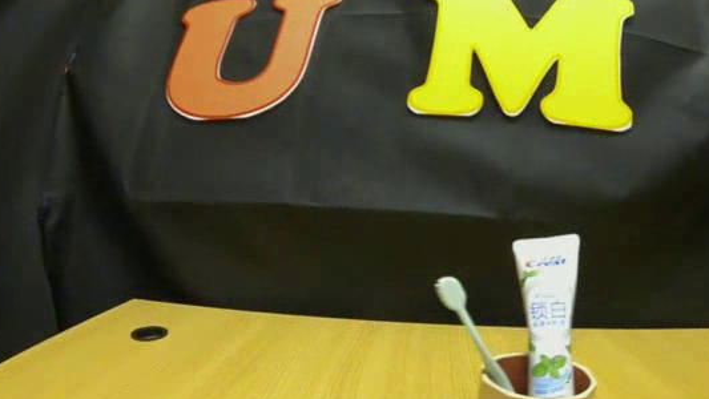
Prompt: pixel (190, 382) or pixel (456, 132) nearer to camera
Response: pixel (190, 382)

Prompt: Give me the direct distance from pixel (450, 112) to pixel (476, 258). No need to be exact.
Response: 24 cm

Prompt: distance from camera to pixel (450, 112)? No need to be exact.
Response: 58 cm

